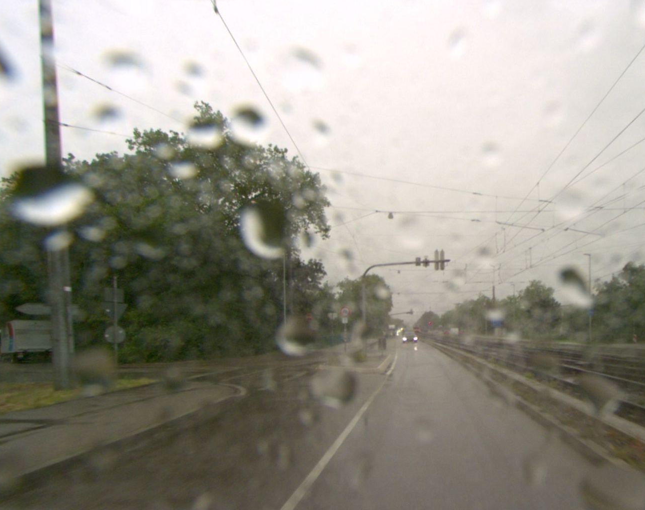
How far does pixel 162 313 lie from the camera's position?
3607cm

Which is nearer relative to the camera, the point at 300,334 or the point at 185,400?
the point at 185,400

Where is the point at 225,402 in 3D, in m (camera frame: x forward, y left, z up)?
(10.96, 2.16, -3.46)

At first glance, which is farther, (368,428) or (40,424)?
(40,424)

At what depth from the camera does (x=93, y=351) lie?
1429 inches

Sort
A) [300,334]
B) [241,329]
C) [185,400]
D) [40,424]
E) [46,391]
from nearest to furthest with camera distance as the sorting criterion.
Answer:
[40,424]
[185,400]
[46,391]
[241,329]
[300,334]

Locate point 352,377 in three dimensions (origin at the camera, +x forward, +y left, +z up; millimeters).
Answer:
(16530, -1147, -4499)

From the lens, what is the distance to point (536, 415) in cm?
697

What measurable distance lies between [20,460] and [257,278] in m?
33.8

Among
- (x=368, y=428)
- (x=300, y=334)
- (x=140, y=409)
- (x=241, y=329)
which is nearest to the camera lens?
(x=368, y=428)

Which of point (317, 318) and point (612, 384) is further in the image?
point (317, 318)

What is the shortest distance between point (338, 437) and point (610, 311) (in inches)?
1965

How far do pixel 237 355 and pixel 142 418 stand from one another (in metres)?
25.2

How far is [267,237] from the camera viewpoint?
35.5 m

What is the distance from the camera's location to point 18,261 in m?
42.7

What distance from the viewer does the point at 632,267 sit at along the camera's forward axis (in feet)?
152

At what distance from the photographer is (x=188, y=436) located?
805 centimetres

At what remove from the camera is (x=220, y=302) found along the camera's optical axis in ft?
112

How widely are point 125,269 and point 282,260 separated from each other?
11.6 metres

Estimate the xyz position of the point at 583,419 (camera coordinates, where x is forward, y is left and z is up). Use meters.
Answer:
(5.94, -3.94, -2.44)

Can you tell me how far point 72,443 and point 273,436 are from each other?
9.47 feet

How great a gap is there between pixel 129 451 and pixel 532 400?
23.5 ft

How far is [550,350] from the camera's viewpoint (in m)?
25.2
